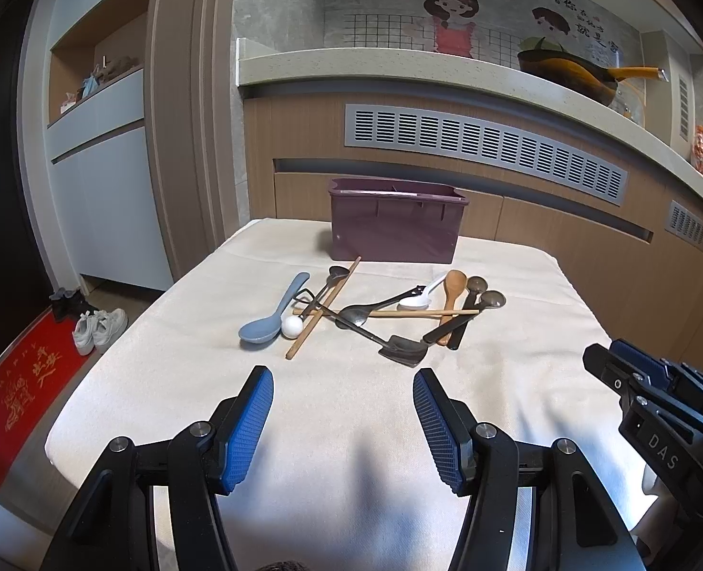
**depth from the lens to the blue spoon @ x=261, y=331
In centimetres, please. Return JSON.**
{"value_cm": 26.9}

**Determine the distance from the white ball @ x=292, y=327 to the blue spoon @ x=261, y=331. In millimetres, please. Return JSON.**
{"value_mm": 30}

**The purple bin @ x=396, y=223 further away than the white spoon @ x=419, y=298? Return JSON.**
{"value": true}

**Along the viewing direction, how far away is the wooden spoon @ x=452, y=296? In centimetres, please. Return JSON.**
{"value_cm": 35.0}

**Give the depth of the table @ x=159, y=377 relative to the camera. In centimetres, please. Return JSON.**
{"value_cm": 21.8}

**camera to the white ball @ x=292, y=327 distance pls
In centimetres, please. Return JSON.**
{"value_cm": 27.7}

